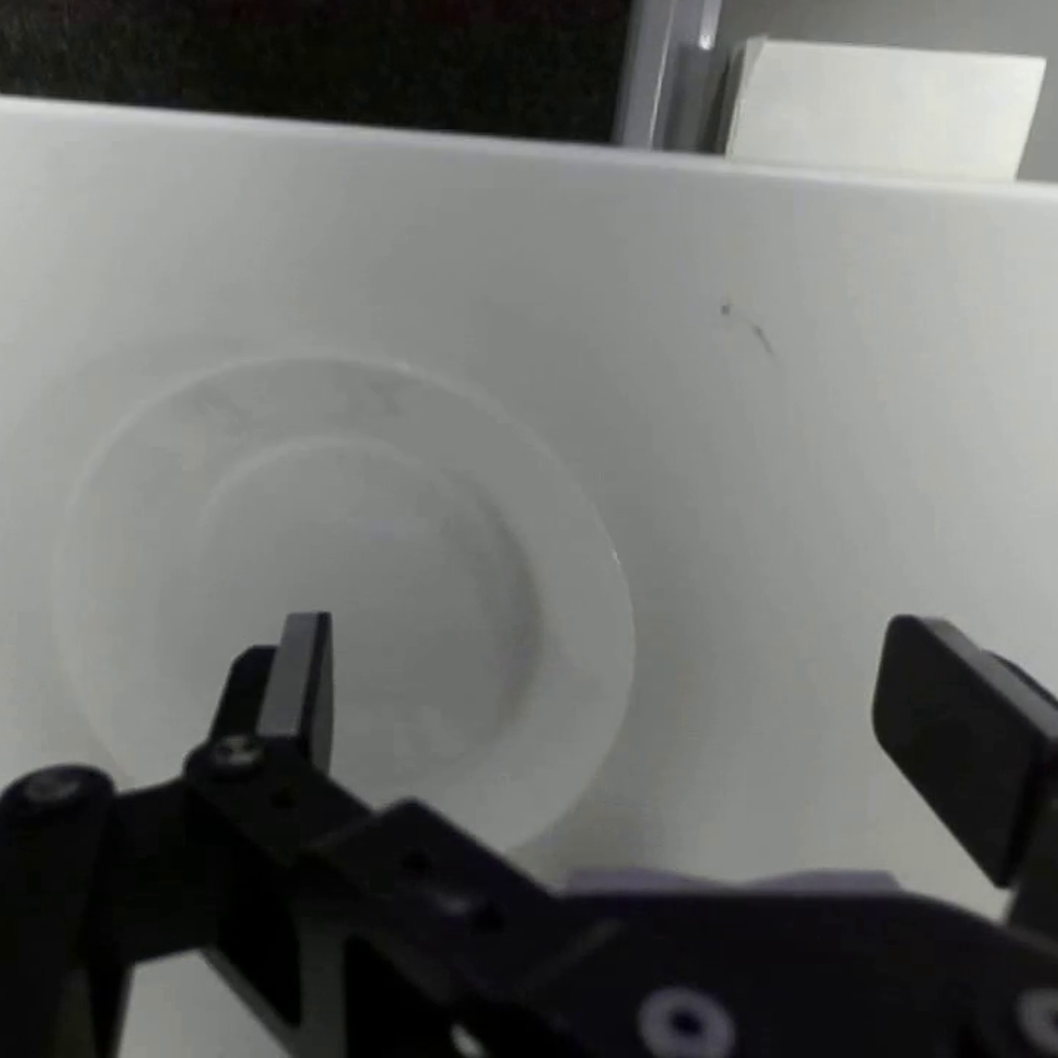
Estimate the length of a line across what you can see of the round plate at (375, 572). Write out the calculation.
True size ≈ 19.0 cm
Opposite edges: (60, 538), (634, 641)
Size in the image = √((634 − 60)² + (641 − 538)²) = 583 px
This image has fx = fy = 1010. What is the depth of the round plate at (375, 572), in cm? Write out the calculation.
Depth = focal length × true size / size in the image = 1010 × 19.0 / 583 = 32.9 cm
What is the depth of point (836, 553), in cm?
29.7
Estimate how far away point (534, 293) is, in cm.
28.6
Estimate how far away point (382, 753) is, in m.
0.345
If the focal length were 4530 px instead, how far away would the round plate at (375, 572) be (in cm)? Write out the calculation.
Depth = focal length × true size / size in the image = 4530 × 19.0 / 583 = 147.6 cm
